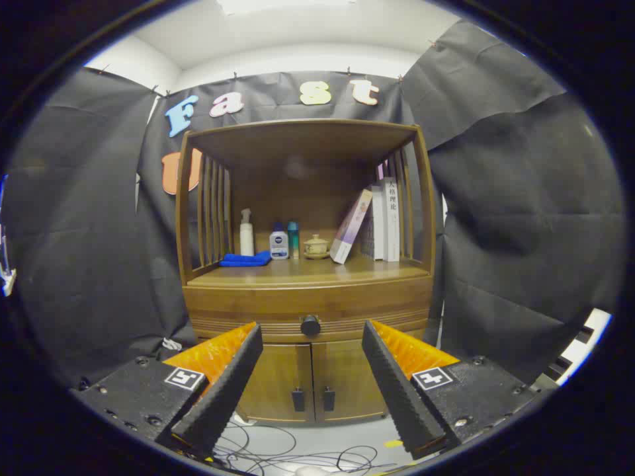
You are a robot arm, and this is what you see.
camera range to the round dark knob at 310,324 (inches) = 14
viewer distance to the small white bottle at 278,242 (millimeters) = 691
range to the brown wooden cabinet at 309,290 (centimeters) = 39
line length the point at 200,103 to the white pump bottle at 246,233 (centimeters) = 114
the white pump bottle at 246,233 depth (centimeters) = 68
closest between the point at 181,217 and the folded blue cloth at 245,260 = point at 181,217
